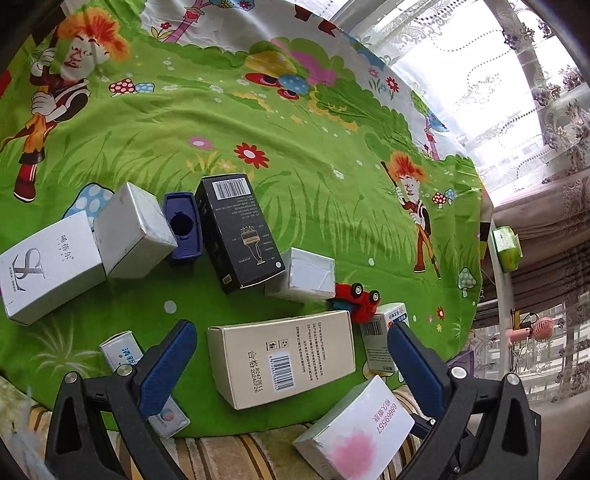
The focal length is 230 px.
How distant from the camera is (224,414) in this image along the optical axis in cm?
13.3

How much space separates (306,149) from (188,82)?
18.8 cm

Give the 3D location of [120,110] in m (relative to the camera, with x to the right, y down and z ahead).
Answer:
(-0.185, -0.145, 0.162)

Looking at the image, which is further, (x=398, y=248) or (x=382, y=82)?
(x=382, y=82)

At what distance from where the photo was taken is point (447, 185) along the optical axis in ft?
1.39

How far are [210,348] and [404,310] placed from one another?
196 millimetres

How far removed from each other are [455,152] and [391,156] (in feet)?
0.75

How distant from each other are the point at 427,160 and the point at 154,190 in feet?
1.78

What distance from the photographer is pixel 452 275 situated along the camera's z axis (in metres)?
0.38

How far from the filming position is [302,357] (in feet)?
0.44

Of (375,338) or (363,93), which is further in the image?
(363,93)

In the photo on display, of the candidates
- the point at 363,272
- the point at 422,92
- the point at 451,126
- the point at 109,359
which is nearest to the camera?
the point at 109,359

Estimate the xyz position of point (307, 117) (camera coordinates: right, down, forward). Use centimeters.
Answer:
(2.0, -19.3, 32.5)

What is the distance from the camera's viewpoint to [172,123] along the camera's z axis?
0.643 feet

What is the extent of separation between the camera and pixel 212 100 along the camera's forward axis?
9.30 inches

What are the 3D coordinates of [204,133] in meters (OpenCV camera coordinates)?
(-0.096, -0.116, 0.214)

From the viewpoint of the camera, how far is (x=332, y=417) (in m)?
0.12

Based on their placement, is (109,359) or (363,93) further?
(363,93)

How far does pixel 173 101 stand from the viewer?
205 millimetres

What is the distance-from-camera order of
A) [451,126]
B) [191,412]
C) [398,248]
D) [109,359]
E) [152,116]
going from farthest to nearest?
[451,126], [398,248], [152,116], [191,412], [109,359]

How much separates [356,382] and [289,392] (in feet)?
0.42

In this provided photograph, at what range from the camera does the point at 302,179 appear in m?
0.26

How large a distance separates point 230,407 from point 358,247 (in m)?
0.22
